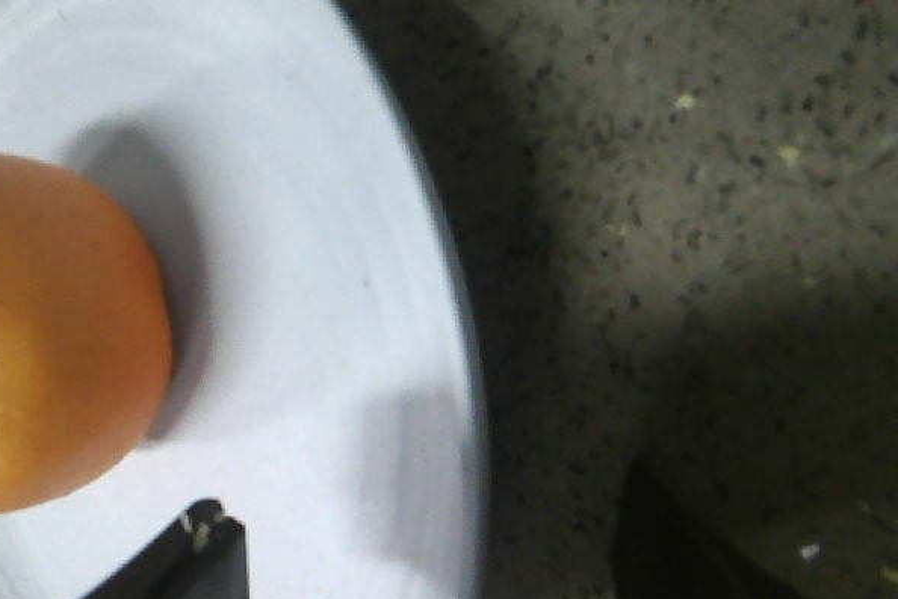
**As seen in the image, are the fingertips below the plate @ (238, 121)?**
Yes.

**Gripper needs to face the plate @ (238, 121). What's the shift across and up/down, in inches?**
It needs 1.5 inches left and 2.4 inches up.

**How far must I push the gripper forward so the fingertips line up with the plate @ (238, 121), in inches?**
Roughly 2.5 inches.

